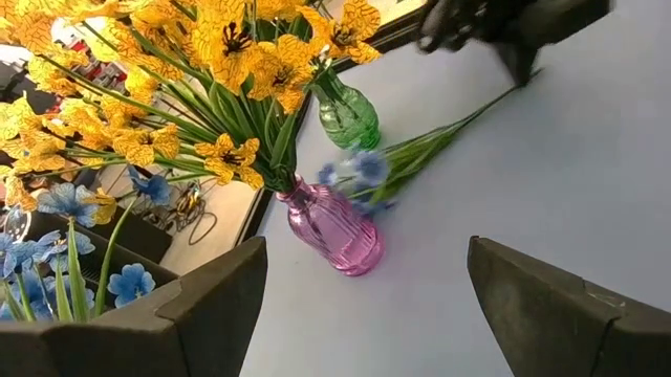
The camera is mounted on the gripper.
Calculate the distance from the pink vase at (336, 224) to the point at (428, 49). Roughly is fine. Tell me briefly.
Answer:
Somewhere around 195 mm.
Camera-to-point at (341, 312) range? Roughly is fine. Tell me briefly.
Answer:
Approximately 356 mm.
If you measured straight from the point at (121, 148) to the point at (160, 136) with a ruler, what would you get? Roughly is fine. Tell me briefly.
Answer:
About 23 mm apart.
Which is at a greater distance from the camera, the point at (160, 136) or the pink vase at (336, 224)? Answer in a sentence.
Answer:
The farther one is the pink vase at (336, 224).
